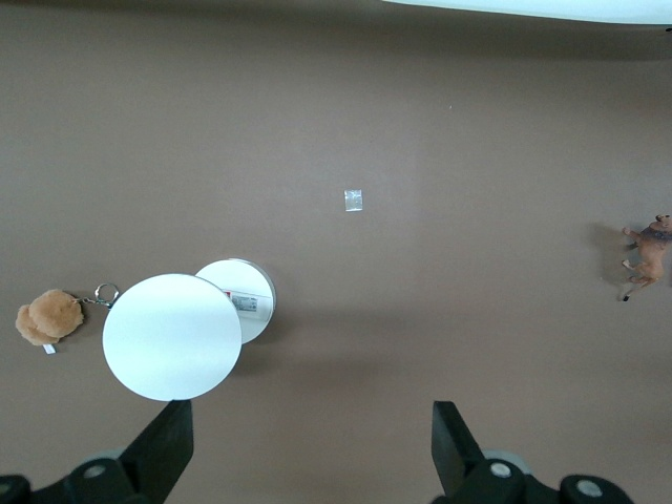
Q: Is the spot at (418,197) less than 300 millimeters out from the lens?
A: Nope
Q: Depth of the spot at (396,461) from the viewer (millimetres)? Roughly is fine.
A: I'd estimate 605 millimeters.
Q: Taking depth into account, what's the distance between the spot at (418,197) and the spot at (582,333) (millimetres)? Roughly is fine.
A: Around 327 millimeters.
Q: Estimate the distance between the camera and the spot at (278,125). In millimetres, please. Roughly is fine.
A: Around 571 millimeters.
